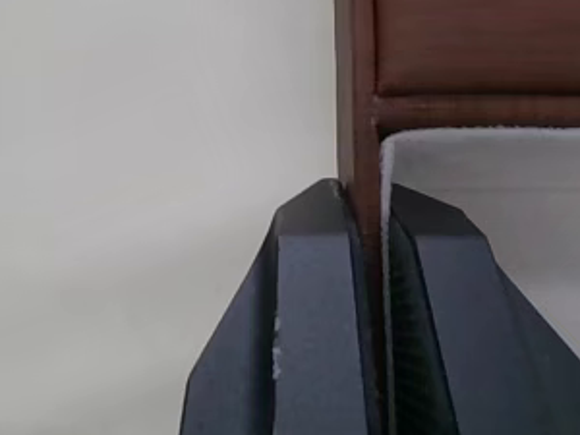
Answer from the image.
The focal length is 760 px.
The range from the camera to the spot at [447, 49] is 9.0 centimeters.
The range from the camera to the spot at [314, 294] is 7.1 centimeters.
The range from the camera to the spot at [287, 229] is 8.3 centimeters.
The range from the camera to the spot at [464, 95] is 9.1 centimeters.
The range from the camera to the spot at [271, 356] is 6.8 centimeters.
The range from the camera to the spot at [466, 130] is 10.6 centimeters.
